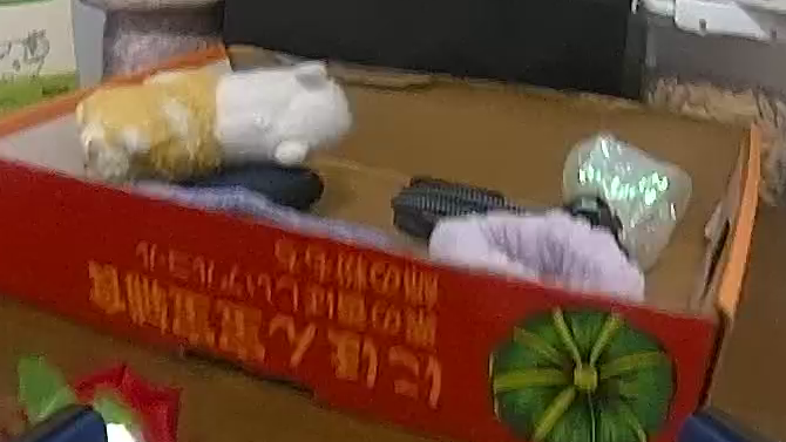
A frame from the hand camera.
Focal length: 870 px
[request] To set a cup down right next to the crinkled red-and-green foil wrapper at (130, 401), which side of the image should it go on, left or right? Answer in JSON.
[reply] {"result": "left"}
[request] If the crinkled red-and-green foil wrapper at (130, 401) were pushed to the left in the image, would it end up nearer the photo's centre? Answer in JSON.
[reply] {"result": "no"}
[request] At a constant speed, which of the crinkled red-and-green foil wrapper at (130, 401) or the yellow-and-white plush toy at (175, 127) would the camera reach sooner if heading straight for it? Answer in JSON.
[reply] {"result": "the crinkled red-and-green foil wrapper"}
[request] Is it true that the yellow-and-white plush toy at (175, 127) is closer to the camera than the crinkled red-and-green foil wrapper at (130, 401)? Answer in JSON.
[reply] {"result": "no"}
